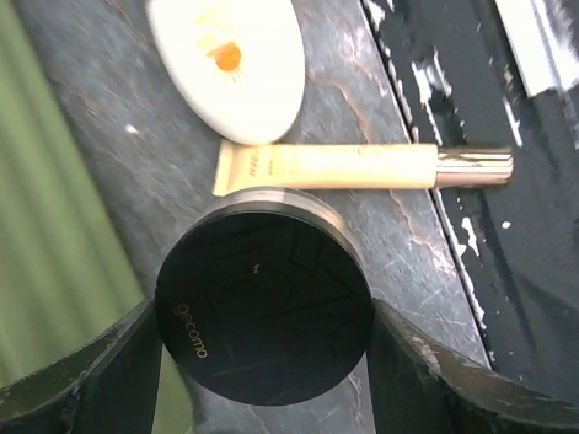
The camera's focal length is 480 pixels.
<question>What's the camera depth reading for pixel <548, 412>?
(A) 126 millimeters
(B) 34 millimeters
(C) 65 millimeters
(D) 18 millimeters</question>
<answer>C</answer>
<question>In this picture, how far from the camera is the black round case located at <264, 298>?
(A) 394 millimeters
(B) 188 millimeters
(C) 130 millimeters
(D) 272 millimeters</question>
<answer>C</answer>
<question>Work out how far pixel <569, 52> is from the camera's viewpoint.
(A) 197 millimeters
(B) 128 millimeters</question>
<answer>A</answer>
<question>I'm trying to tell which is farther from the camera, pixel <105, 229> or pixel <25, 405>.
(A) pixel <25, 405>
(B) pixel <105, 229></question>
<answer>B</answer>
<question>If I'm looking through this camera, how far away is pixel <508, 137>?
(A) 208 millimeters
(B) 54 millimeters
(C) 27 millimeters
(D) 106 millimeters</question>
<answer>A</answer>
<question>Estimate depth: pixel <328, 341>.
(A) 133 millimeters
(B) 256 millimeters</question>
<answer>A</answer>
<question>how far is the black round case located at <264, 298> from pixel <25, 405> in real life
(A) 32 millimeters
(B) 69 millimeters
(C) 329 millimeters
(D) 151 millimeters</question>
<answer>B</answer>
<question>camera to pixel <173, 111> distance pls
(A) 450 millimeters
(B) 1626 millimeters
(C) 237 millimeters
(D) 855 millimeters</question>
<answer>C</answer>
